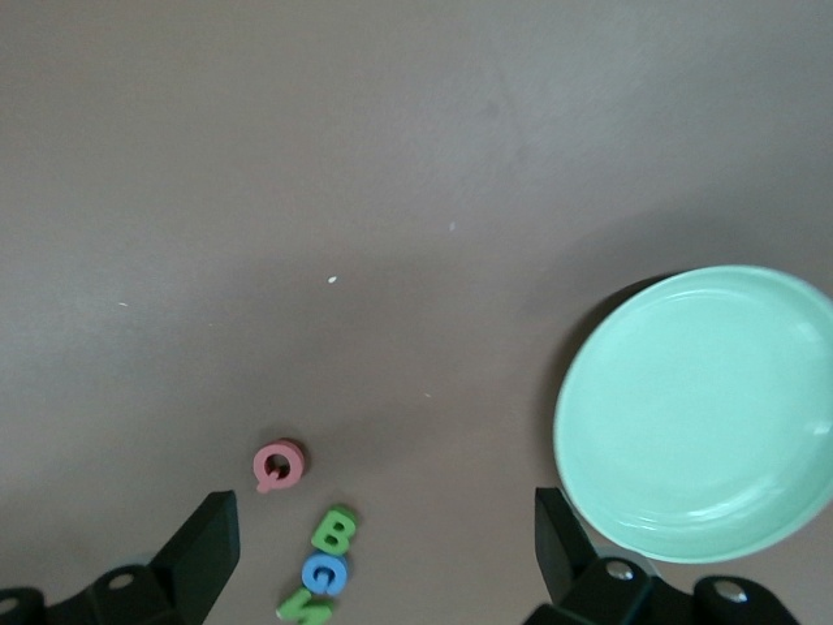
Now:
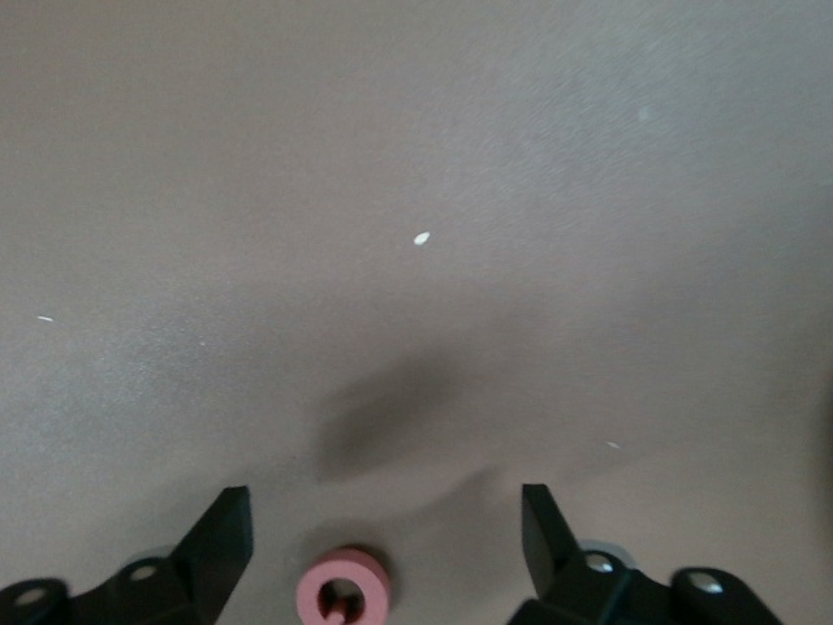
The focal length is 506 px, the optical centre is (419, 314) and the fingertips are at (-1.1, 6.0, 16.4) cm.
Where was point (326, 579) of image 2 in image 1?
[270, 454]
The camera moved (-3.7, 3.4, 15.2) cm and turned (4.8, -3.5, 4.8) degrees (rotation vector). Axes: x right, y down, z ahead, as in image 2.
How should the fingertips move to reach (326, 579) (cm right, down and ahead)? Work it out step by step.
Match in image 1: (270, 454)
Lens distortion: small
Corrected for the turn = (270, 454) rotated by (-4.8, 3.5, -4.8) degrees = (313, 509)
Shift in y = 509 - 579 = -70 px
Pixels from centre = 509 - 314 = 195 px
Depth = (focal length · move down - pixels from centre · move ahead) / shift = (506 · 3.4 - 195 · 15.2) / (-70) = (1720.4 - 2964) / (-70) = -1243.6 / (-70) = 17.8 cm
Right of the camera = (x - centre x) · depth / focal length = (326 - 419) · 17.8 / 506 = -3.3 cm
Down from the camera = (y - centre y) · depth / focal length = (579 - 314) · 17.8 / 506 = 9.3 cm
Offset = (right, down, depth) - fingertips = (-3.3, 9.3, 17.8) - (-1.1, 6.0, 16.4) = (-2.2, 3.3, 1.4) cm
Is that point where the fingertips would close? no
